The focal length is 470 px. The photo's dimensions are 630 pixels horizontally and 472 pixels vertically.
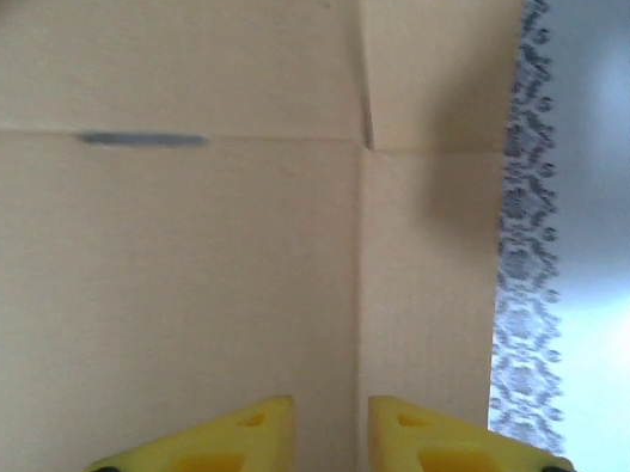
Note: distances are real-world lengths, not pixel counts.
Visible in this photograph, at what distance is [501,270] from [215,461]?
436mm

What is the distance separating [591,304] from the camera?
414 mm

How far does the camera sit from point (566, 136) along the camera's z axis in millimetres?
410

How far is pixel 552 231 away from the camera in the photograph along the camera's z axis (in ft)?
1.40

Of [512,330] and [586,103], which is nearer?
[586,103]

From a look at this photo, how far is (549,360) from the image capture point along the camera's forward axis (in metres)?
0.44

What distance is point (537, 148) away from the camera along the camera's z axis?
427 millimetres

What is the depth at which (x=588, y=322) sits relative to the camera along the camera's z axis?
41.7 centimetres

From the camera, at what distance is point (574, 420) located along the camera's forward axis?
43.5cm

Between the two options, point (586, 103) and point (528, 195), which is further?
point (528, 195)

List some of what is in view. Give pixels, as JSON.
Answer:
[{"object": "panel", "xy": [187, 286]}]

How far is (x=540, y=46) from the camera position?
1.358ft

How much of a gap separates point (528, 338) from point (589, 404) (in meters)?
0.08

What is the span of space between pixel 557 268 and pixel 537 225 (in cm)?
4.4

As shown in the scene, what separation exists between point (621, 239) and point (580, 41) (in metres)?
0.17

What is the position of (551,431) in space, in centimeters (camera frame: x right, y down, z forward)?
(23.3, 19.3, 44.9)

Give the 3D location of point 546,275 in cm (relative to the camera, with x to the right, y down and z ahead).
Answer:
(21.9, 3.7, 43.5)
